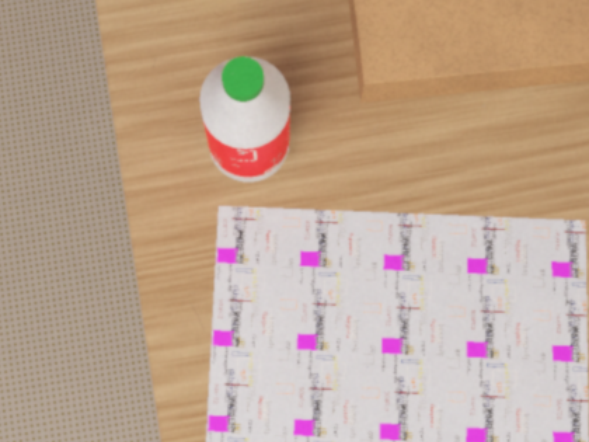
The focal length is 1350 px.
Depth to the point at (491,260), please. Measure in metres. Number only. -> 1.100
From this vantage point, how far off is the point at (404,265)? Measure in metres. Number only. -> 1.098
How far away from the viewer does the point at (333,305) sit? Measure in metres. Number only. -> 1.091
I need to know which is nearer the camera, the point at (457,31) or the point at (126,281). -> point at (457,31)
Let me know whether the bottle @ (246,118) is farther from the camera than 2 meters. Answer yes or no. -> No
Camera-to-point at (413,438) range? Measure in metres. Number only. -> 1.069
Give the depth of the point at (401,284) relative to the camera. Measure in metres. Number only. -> 1.095
